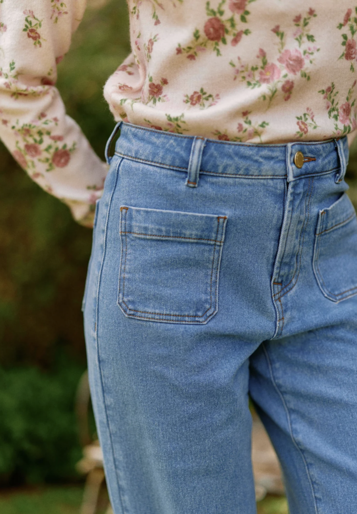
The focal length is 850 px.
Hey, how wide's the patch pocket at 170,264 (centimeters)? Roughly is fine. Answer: ~12 cm
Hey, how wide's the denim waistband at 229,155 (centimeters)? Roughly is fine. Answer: ~4 cm
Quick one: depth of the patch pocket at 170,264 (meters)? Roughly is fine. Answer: ~0.95 m
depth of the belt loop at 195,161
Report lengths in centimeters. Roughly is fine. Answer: ~94 cm
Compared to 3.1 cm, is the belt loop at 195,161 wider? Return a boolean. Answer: False
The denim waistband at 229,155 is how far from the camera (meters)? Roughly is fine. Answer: ~0.94 m
